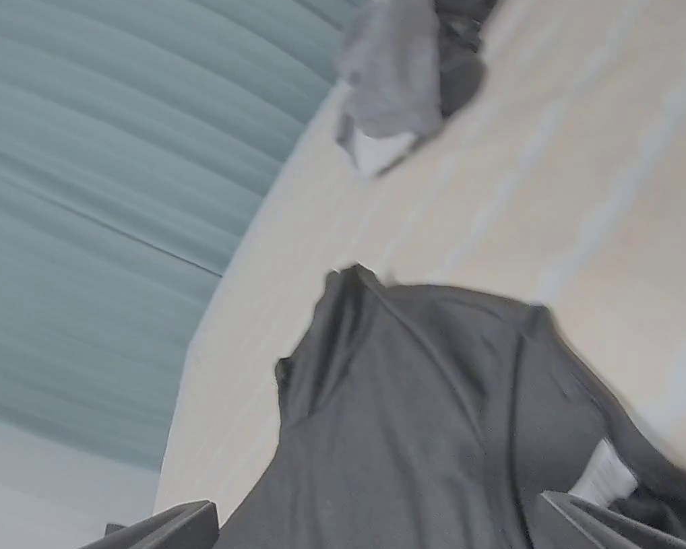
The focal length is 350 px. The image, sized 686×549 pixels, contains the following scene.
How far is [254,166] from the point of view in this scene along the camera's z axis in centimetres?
152.7

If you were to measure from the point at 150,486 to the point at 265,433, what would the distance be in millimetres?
2565

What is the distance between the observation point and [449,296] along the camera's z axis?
0.671ft

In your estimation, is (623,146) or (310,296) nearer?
(623,146)

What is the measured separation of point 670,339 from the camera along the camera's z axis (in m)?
0.10

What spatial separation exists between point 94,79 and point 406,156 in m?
1.53

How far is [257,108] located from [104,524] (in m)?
2.53

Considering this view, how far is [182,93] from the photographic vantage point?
1.33 m

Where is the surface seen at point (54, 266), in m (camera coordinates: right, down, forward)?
(-1.433, -0.088, 1.476)

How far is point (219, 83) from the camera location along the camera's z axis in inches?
53.45

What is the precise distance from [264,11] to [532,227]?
5.201ft

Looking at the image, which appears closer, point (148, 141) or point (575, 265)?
point (575, 265)

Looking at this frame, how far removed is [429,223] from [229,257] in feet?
5.06

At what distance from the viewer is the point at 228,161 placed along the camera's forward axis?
4.908 ft

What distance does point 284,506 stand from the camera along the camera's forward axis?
0.825ft

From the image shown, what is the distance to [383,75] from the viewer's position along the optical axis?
0.30m

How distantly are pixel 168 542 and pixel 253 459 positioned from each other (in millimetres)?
348

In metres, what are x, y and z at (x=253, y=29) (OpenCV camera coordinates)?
(-0.375, -1.013, 1.298)

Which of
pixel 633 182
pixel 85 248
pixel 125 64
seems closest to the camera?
pixel 633 182

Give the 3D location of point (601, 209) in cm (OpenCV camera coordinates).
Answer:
(12.5, -3.6, 14.6)

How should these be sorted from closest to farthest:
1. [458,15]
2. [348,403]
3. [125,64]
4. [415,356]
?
[415,356]
[348,403]
[458,15]
[125,64]

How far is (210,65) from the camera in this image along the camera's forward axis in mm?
1319

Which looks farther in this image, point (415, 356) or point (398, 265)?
point (398, 265)
